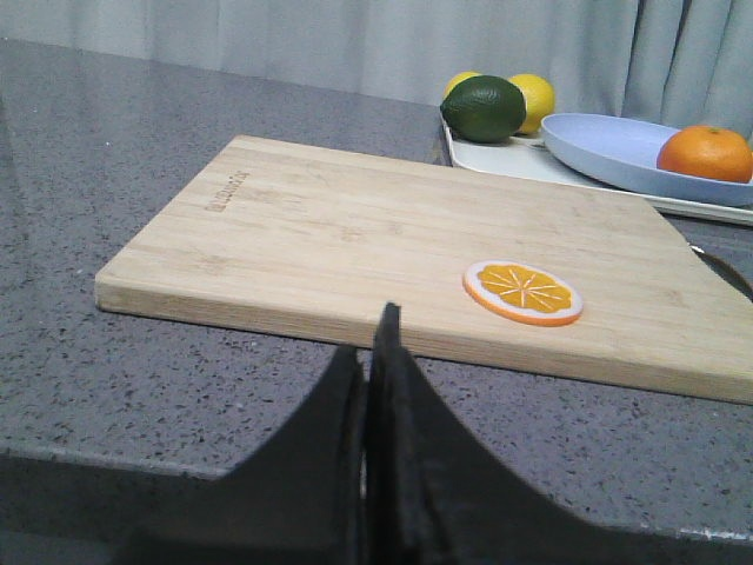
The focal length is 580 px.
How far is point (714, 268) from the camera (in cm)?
38.2
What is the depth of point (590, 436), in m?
0.228
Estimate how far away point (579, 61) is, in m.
0.748
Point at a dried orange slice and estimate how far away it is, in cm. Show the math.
Position in the image: (521, 293)
Opposite edges: (464, 278), (581, 308)
Size in the image = sqrt((581 - 464)^2 + (308 - 278)^2) = 121 px
True size ≈ 5.7 cm
Depth = focal length * true size / size in the image = 580 * 5.7 / 121 = 27.3 cm
